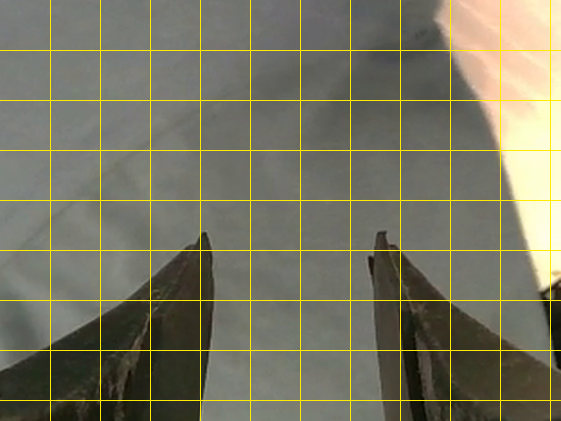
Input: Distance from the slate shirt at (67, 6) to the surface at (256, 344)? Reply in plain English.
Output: A straight line from the surface at (256, 344) to the slate shirt at (67, 6) would be 11.5 cm long.
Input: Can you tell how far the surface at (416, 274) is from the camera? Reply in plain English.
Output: The distance from the camera to the surface at (416, 274) comes out to 12.5 cm.
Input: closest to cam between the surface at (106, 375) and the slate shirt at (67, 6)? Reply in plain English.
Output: Comparing the surface at (106, 375) and the slate shirt at (67, 6), the smaller distance from the camera belongs to the surface at (106, 375).
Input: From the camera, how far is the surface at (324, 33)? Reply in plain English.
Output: The estimated depth of the surface at (324, 33) from the camera is 17.3 cm.
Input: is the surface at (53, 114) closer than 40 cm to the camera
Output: Yes.
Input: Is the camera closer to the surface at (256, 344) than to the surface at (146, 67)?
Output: No.
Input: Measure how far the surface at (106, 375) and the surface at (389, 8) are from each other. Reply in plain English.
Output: distance from the surface at (106, 375) to the surface at (389, 8) is roughly 11.6 cm
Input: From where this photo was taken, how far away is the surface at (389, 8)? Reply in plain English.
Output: Looking through the camera, the surface at (389, 8) is about 16.7 cm away.
